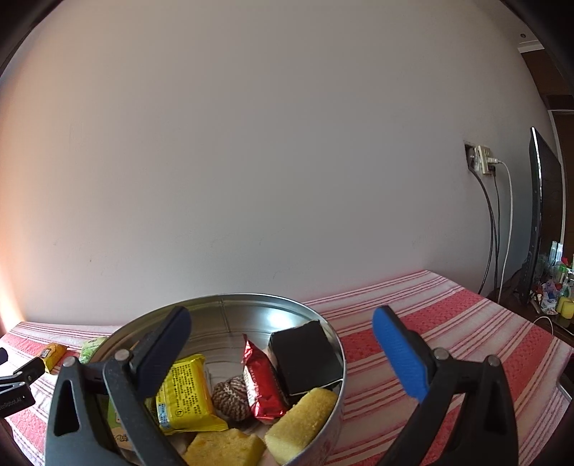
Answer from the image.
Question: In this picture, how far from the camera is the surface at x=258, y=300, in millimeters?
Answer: 292 millimeters

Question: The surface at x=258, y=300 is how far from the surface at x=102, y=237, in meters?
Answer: 0.312 meters

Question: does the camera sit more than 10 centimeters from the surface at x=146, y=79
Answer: yes

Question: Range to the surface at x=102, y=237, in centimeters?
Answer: 31.0 centimeters

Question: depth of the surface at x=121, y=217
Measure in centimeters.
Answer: 30.9 centimeters

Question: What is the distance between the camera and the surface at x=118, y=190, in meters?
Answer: 0.297 meters

